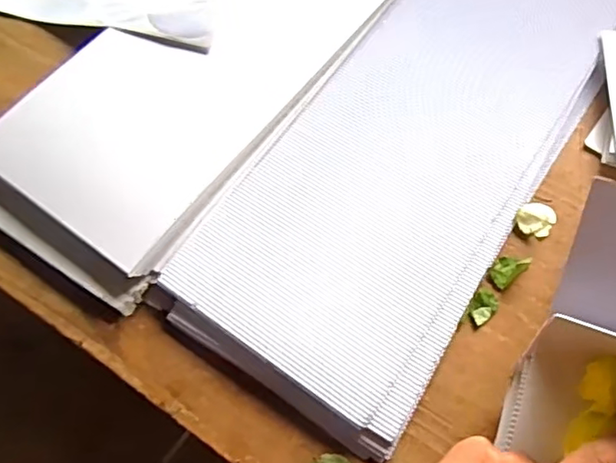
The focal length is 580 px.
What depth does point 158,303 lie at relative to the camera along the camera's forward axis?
521 millimetres

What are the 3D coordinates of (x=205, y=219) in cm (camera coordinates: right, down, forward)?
(-8.5, -1.3, 53.4)

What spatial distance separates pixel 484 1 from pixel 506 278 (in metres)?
0.312

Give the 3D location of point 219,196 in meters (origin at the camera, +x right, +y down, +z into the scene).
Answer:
(-0.075, -0.034, 0.541)

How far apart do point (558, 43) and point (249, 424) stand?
0.469m

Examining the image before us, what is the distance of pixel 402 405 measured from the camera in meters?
0.452

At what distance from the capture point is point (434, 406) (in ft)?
1.513

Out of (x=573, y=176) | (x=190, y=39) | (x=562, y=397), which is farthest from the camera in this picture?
(x=190, y=39)

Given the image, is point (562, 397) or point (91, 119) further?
point (91, 119)

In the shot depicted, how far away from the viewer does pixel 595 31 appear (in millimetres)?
554

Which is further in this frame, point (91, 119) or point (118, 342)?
point (91, 119)

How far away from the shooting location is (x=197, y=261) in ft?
1.725

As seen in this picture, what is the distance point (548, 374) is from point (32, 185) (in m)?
0.526

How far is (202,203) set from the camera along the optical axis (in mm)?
541

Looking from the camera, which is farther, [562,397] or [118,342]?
[118,342]

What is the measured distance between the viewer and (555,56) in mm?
561

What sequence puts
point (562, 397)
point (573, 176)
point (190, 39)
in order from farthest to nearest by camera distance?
point (190, 39) > point (573, 176) > point (562, 397)

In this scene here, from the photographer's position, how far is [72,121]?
62.7 cm

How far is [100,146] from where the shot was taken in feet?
2.118

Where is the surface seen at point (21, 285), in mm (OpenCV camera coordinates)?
(-236, 42, 548)

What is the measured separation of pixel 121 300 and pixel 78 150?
20.1cm

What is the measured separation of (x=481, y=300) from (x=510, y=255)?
0.051 metres

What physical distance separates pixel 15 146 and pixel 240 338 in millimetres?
306
